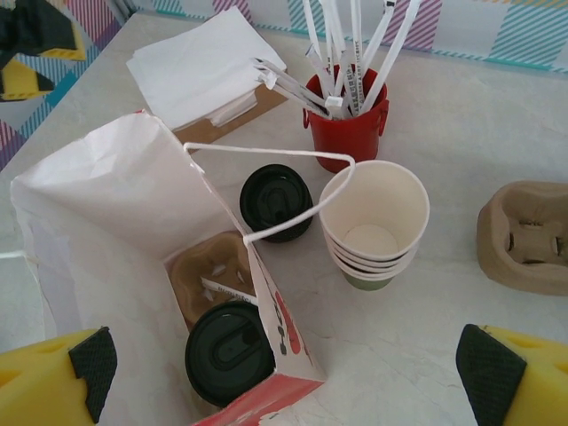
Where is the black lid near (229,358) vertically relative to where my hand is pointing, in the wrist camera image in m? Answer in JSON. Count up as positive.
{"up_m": -0.169}
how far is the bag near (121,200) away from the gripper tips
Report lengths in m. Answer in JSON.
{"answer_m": 0.266}
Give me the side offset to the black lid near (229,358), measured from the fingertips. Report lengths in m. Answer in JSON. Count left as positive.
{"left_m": 0.045}
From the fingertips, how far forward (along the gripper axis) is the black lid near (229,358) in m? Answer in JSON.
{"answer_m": 0.143}
